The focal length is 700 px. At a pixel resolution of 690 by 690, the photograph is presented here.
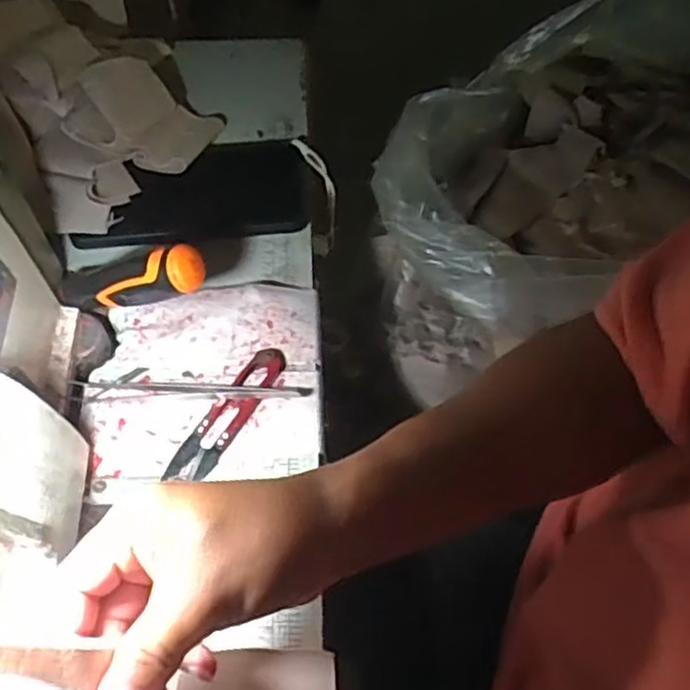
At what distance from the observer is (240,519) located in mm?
252

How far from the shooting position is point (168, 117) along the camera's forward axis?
1.767ft

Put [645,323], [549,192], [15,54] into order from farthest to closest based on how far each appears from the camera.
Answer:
[549,192] > [15,54] > [645,323]

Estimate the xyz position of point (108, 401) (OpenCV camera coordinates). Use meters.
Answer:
(-0.145, 0.035, 0.429)

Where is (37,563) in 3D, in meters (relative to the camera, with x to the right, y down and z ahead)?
(-0.150, 0.106, 0.340)

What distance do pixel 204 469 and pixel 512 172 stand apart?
33.8 centimetres

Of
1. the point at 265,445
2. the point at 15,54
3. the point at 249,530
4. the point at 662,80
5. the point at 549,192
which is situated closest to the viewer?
the point at 249,530

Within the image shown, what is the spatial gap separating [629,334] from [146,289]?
26.8 cm

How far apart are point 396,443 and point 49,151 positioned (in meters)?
0.361

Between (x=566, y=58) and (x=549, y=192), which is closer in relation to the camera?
(x=549, y=192)

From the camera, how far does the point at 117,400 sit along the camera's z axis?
42.9cm

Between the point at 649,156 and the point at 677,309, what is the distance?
28.2cm

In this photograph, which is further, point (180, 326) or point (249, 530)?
point (180, 326)

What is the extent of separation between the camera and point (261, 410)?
43.3 cm

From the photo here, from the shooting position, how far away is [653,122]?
565 mm

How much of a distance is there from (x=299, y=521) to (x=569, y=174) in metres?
0.388

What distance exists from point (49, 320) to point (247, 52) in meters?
0.308

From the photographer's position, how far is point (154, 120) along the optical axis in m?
0.532

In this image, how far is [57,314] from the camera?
0.443m

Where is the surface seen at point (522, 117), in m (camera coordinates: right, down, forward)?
(0.150, -0.192, 0.592)

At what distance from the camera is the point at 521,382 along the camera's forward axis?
327 millimetres

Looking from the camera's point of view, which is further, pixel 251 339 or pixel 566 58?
pixel 566 58

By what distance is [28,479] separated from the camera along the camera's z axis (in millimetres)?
336
